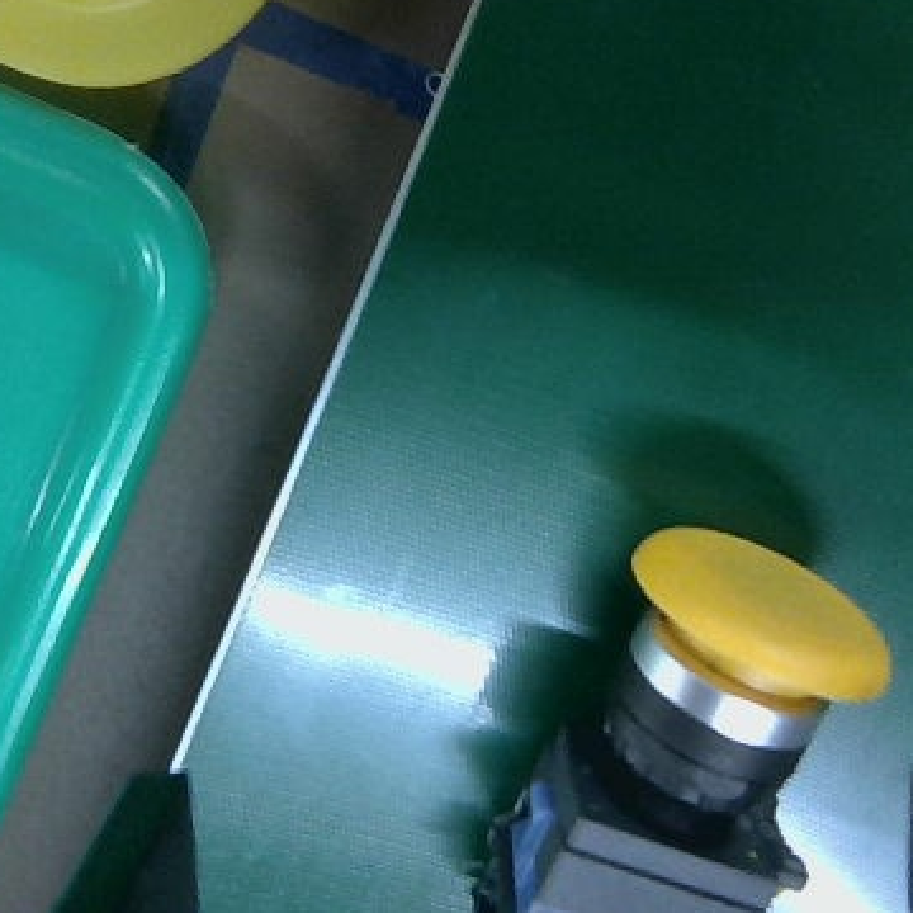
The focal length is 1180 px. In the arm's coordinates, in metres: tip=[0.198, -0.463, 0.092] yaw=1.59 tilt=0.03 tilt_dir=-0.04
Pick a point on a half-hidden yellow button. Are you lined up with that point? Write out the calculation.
Half-hidden yellow button: pixel (736, 711)
Where the gripper would land: (534, 732)
Error right in the image ~ 0.026 m
Error up in the image ~ 0.009 m
Image right, in the arm's axes = (cos(yaw), sin(yaw)) = (cos(1.59), sin(1.59)) = (-0.019, 1.000)
Image up, in the arm's axes = (-sin(yaw), cos(yaw)) = (-1.000, -0.019)
Move = error right * image right + error up * image up = 0.026 * (-0.019, 1.000) + 0.009 * (-1.000, -0.019) = (-0.009, 0.026) m
New position = tip + move = (0.198, -0.463) + (-0.009, 0.026) = (0.189, -0.437) m
Length of the move = sqrt((-0.009)**2 + 0.026**2) = 0.028 m
Lined up (within 0.02 m)? 0.028 >= 0.02, so no
